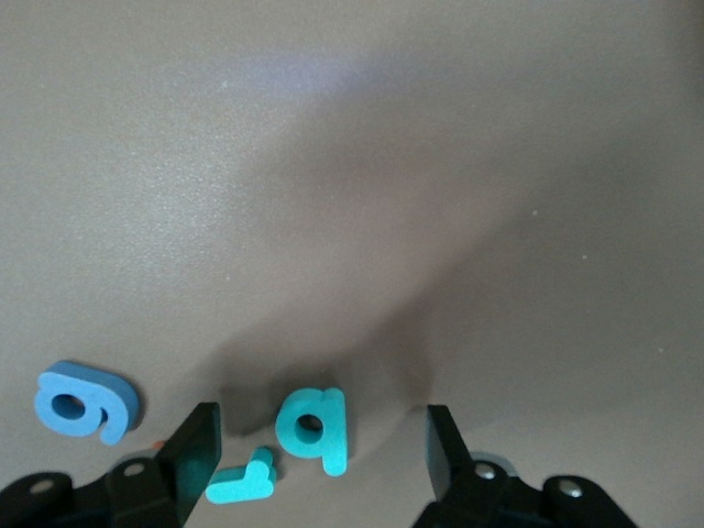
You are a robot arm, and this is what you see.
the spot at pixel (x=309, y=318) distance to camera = 5.8in
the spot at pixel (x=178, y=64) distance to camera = 5.1in
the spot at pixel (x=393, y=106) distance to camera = 5.2in
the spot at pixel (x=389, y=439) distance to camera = 6.3in
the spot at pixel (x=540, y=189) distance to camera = 5.4in
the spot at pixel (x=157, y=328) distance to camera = 5.9in
